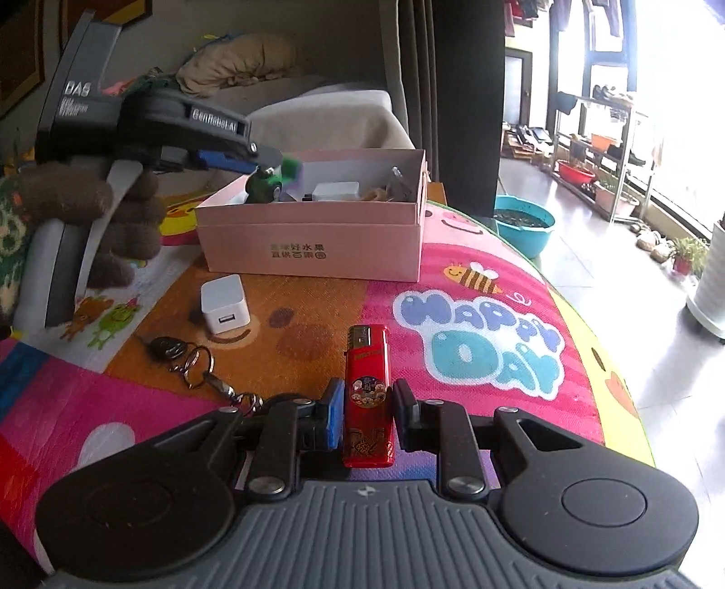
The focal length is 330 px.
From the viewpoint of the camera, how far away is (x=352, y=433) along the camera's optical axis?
4.65 inches

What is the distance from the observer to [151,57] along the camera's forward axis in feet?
3.113

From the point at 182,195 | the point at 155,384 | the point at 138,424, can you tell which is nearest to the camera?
the point at 138,424

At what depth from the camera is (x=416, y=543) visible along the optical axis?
1.65 inches

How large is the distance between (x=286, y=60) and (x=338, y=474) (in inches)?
46.84

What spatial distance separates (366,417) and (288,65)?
1180mm

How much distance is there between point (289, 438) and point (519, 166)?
3080 millimetres

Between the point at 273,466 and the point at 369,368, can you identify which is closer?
the point at 273,466

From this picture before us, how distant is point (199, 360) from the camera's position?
0.211 m

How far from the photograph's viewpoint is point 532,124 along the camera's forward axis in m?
2.943

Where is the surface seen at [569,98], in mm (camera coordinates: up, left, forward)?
(1597, -1577, 1901)

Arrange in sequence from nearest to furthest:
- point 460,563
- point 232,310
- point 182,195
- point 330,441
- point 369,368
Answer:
point 460,563
point 330,441
point 369,368
point 232,310
point 182,195

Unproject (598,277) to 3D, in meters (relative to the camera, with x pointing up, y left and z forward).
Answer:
(0.120, -1.022, 1.229)

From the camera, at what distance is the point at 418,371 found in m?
0.197

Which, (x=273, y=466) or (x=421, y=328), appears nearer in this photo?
(x=273, y=466)

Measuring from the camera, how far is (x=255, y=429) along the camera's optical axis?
0.082 metres

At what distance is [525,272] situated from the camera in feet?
1.019

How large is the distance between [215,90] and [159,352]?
3.754ft

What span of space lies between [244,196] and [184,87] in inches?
39.00

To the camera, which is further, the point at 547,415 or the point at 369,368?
the point at 547,415

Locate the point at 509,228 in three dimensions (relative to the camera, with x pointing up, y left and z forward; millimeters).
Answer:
(293, -548, 1189)

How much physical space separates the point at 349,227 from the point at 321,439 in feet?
0.609

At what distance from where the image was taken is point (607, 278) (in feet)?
4.017
